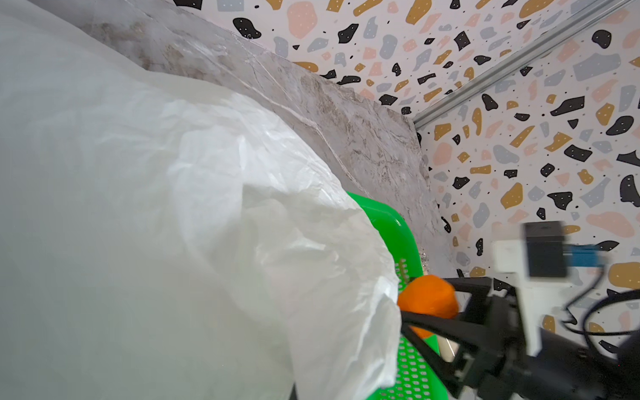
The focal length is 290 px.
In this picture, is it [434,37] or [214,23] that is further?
[434,37]

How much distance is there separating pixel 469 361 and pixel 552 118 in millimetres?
667

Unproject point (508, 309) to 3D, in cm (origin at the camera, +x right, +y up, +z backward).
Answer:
(16.1, -8.8, -23.8)

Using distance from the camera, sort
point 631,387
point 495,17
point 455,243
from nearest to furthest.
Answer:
1. point 631,387
2. point 495,17
3. point 455,243

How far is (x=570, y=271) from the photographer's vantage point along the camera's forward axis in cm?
19.1

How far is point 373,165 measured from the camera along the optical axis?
59.8 centimetres

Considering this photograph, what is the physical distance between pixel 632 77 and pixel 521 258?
0.666m

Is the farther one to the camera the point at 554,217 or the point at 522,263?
the point at 554,217

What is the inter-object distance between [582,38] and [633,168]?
27.8 cm

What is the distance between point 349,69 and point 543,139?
0.480m

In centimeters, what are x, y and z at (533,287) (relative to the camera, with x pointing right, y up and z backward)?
(15.3, -5.9, -20.1)

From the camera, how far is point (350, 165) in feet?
1.784

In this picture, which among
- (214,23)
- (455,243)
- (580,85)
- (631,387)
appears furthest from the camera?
(455,243)

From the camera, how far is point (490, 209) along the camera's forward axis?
29.13 inches

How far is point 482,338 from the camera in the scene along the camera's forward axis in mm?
220

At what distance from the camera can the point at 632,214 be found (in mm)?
575

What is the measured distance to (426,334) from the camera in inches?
10.26

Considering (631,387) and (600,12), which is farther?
(600,12)

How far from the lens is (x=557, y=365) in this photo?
0.208 metres

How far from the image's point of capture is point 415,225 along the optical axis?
0.642m

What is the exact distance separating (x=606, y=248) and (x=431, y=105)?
502 mm

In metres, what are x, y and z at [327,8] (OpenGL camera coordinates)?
(0.012, 0.286, -0.475)

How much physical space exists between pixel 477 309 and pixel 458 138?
642 mm
